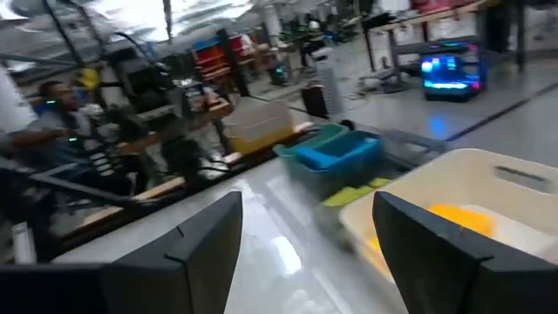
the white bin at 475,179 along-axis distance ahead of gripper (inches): 9.0
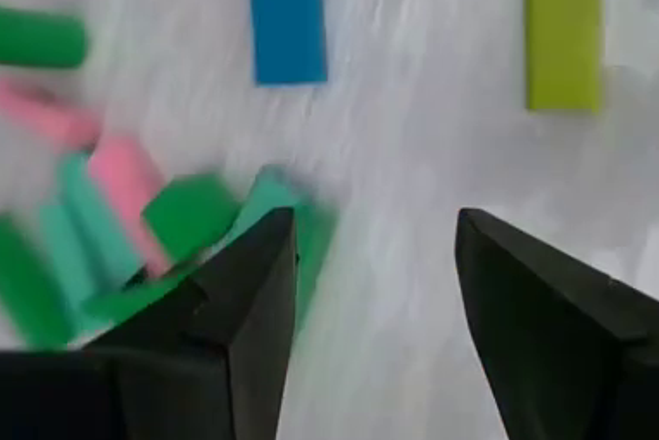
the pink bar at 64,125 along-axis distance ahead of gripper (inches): 7.2
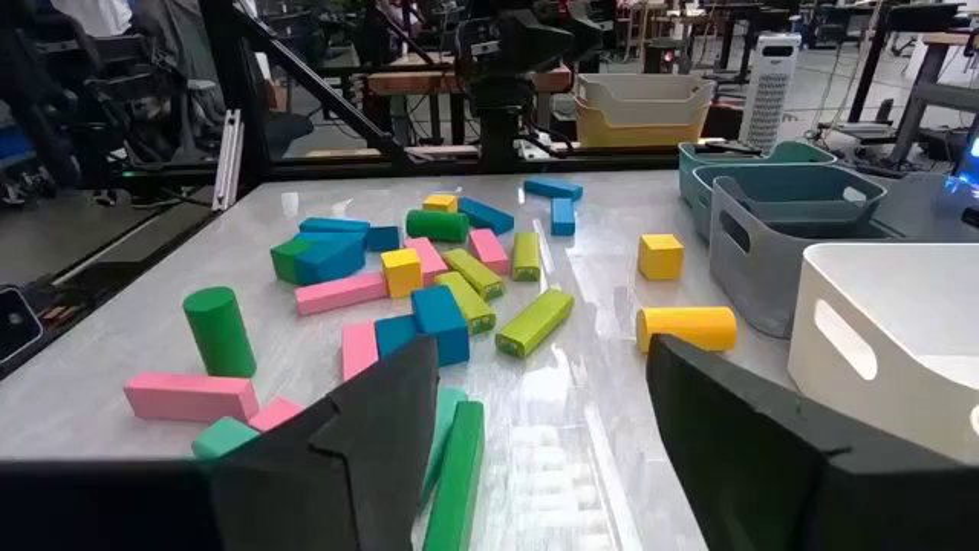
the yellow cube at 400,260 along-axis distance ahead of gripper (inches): 12.0
